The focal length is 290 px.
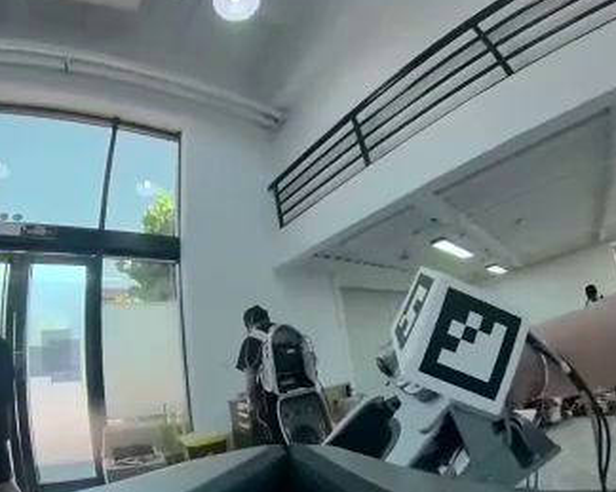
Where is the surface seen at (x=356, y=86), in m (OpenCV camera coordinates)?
(0.723, -2.383, 4.143)

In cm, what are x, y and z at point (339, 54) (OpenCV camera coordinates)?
(53.1, -315.4, 444.6)

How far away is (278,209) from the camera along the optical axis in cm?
501.4

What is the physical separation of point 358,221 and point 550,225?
4.148 meters

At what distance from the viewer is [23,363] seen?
2141mm

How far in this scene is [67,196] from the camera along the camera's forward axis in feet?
10.495

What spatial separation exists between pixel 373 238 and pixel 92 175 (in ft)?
14.337

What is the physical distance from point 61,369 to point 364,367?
4.927 metres

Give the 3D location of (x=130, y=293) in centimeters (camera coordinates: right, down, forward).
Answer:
(-227.7, 54.0, 325.9)

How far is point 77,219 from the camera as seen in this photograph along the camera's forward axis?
3.172 metres

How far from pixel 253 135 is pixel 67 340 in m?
4.555

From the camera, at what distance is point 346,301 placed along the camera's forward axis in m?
5.525

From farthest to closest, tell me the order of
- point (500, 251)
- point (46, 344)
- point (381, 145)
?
point (500, 251) → point (381, 145) → point (46, 344)

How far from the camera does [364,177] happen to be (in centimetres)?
362.9

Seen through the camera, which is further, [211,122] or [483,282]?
[483,282]

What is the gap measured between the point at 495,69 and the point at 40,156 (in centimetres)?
565.9

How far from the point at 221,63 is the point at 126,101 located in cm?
188.0

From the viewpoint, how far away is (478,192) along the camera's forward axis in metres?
3.712

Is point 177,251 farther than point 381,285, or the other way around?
point 381,285

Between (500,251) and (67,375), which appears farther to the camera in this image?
(500,251)

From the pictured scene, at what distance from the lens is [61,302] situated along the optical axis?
8.777ft

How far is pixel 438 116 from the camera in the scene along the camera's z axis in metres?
3.138

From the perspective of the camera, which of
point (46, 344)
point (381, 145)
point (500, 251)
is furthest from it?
point (500, 251)
